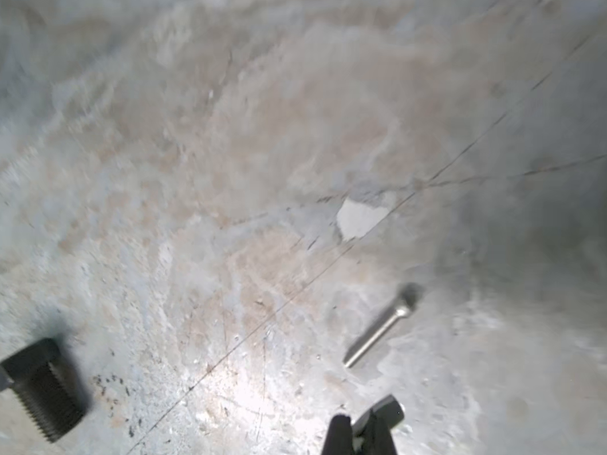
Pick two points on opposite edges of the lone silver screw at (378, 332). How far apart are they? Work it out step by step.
Physical span ≈ 4.2 cm
Endpoints: (347, 368), (419, 285)
Span in pixels = √((419 - 347)² + (368 - 285)²) = 110 px
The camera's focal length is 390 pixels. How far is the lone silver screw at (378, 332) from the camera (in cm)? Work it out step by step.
Depth = focal length · physical span / span in pixels = 390 · 4.2 / 110 = 14.9 cm
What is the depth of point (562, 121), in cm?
13.7
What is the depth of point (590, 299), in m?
0.14
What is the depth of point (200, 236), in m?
0.17
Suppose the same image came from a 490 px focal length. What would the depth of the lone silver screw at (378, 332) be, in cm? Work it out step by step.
Depth = focal length · physical span / span in pixels = 490 · 4.2 / 110 = 18.7 cm
